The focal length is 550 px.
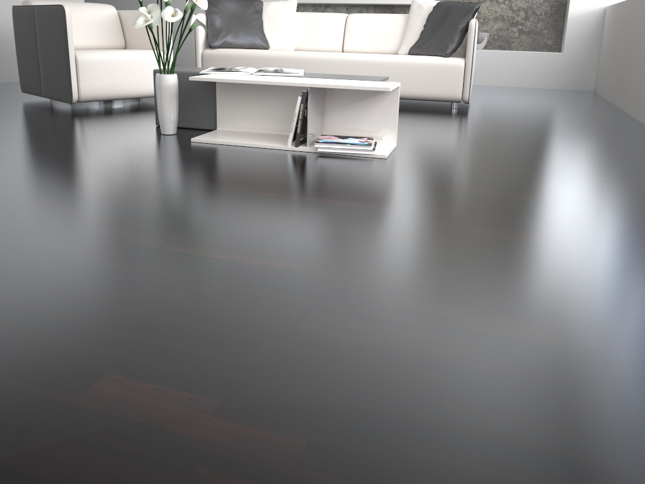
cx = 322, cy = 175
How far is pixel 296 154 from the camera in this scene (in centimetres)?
252

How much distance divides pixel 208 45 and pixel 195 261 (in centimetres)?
365

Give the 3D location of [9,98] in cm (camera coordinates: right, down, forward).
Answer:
(-232, -57, 410)

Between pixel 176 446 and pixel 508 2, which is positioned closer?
pixel 176 446

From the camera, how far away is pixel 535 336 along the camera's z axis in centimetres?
104

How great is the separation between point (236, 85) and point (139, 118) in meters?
0.82

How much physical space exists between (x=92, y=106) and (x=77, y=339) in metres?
3.13

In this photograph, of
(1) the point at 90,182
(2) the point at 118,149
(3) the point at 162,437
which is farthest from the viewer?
(2) the point at 118,149

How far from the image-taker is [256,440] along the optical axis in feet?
2.48

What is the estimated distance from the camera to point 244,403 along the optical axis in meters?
0.83

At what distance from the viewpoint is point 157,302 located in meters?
1.13

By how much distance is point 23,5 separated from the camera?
379 centimetres

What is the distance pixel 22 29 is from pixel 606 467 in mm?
4202

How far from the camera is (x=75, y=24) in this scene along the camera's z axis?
4021 mm

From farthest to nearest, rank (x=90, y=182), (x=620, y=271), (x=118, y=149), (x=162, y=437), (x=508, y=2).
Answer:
(x=508, y=2), (x=118, y=149), (x=90, y=182), (x=620, y=271), (x=162, y=437)

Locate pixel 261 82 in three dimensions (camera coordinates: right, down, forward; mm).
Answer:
(-283, -425, 2551)

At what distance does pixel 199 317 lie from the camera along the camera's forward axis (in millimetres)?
1073

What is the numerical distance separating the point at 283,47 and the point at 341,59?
772mm

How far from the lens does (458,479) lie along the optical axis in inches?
27.6

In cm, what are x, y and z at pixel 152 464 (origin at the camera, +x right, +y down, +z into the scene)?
(-22, 37, 71)

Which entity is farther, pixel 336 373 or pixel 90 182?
pixel 90 182

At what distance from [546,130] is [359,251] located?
234 centimetres
